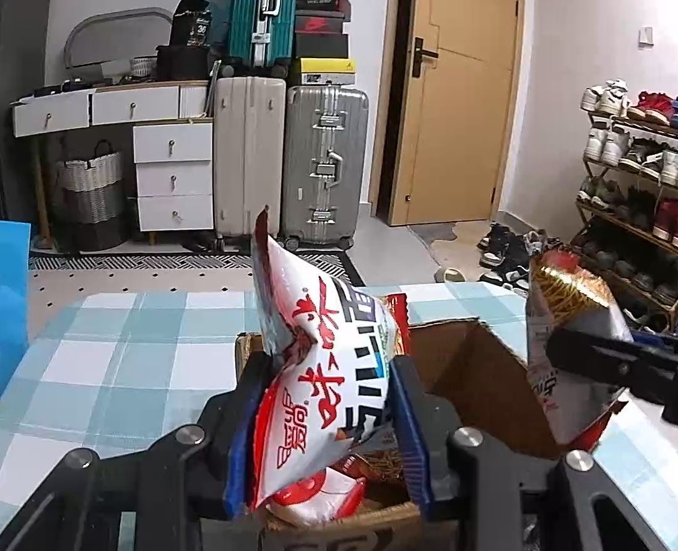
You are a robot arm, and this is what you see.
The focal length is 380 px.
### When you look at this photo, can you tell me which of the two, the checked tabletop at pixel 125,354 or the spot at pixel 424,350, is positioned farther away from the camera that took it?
the checked tabletop at pixel 125,354

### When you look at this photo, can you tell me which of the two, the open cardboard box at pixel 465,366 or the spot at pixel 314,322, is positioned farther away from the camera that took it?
the open cardboard box at pixel 465,366

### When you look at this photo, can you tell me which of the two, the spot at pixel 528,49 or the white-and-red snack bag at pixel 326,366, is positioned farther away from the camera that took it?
the spot at pixel 528,49

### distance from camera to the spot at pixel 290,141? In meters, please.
2.060 m

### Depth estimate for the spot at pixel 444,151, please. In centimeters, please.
280.6 cm

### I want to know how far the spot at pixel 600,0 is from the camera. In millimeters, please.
1647 mm

